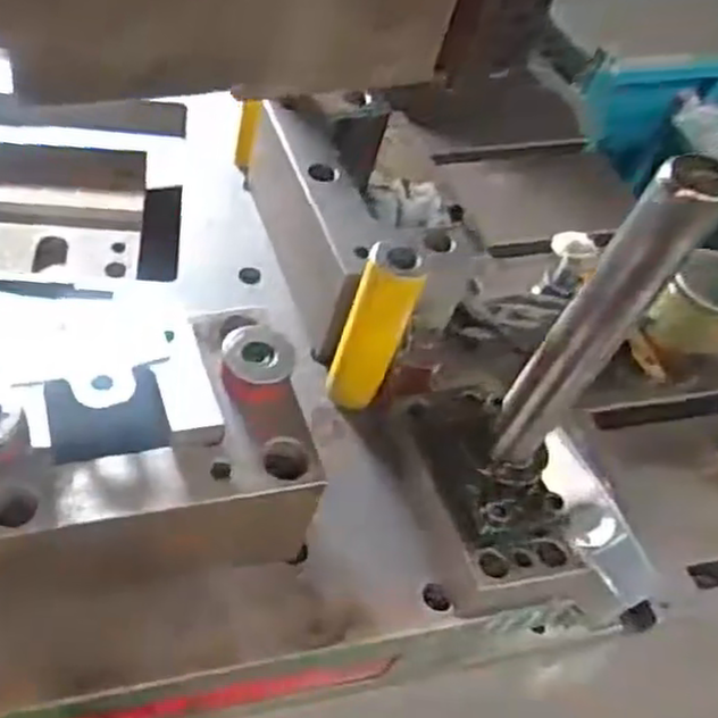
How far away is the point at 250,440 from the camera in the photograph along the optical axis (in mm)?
473

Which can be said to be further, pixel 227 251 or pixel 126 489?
pixel 227 251

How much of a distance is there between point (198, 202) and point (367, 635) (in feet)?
1.390

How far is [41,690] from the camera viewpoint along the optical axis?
1.509ft

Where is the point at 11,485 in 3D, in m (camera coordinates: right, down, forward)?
(-0.191, 0.070, 0.404)

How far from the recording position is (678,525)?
0.890 m

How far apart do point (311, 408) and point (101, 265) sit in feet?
0.861

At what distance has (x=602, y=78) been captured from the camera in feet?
7.149

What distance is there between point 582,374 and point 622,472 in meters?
0.420

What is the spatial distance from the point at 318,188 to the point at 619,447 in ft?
1.313

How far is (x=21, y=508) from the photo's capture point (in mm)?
405

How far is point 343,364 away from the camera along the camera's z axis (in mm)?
615

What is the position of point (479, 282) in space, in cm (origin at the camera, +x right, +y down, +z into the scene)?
(10.7, -7.3, 88.7)

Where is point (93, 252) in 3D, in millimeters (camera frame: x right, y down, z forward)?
(-262, -102, 749)

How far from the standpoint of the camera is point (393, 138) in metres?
1.069

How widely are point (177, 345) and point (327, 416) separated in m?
0.170

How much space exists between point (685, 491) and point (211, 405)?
1.923ft

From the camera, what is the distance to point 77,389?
17.66 inches

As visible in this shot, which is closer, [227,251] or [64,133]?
[227,251]

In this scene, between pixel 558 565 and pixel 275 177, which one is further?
pixel 275 177

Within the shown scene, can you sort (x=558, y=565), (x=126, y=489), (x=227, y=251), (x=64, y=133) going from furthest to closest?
(x=64, y=133), (x=227, y=251), (x=558, y=565), (x=126, y=489)

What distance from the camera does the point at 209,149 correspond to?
0.787 meters

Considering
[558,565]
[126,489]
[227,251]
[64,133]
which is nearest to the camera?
[126,489]
